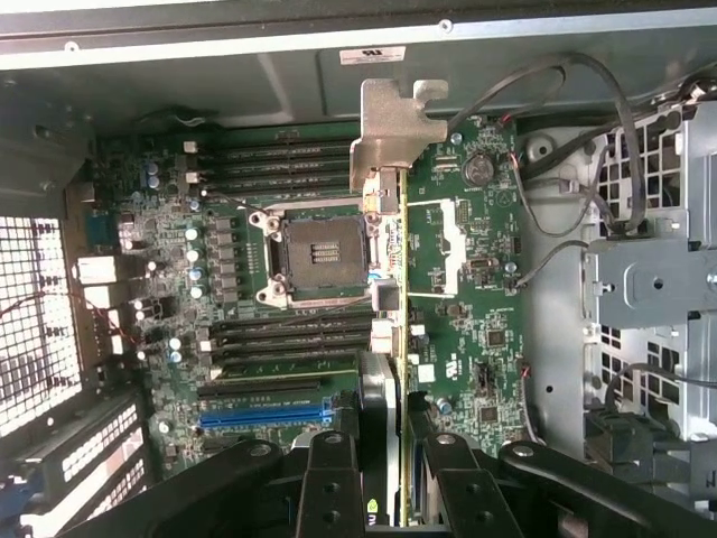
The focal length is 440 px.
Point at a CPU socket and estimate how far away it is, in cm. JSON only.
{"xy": [314, 252], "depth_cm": 31.6}
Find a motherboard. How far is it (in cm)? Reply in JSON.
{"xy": [471, 280], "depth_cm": 32.2}
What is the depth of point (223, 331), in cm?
31.7
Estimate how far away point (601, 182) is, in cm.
32.2
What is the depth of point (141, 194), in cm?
31.1
